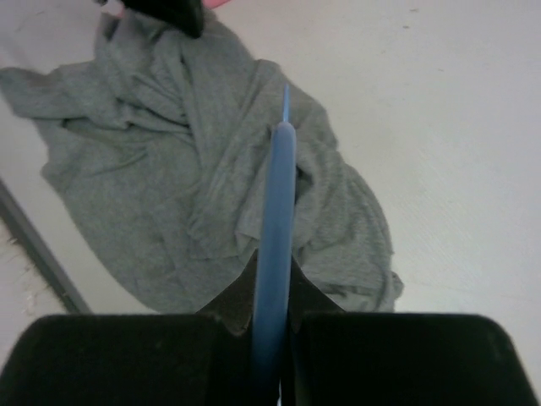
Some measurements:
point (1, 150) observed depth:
371mm.
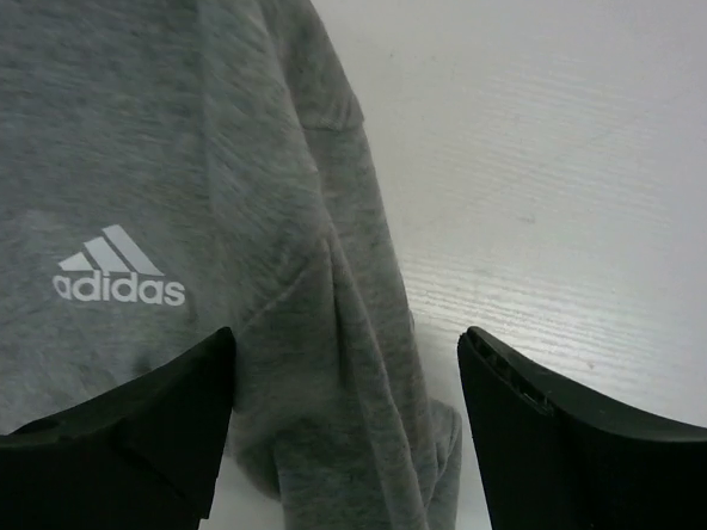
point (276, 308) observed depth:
131mm.
